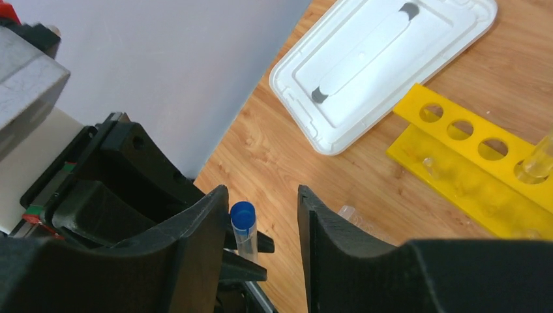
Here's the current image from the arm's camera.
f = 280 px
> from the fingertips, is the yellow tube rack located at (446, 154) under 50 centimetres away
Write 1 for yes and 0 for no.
1
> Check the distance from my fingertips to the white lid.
around 38.0 centimetres
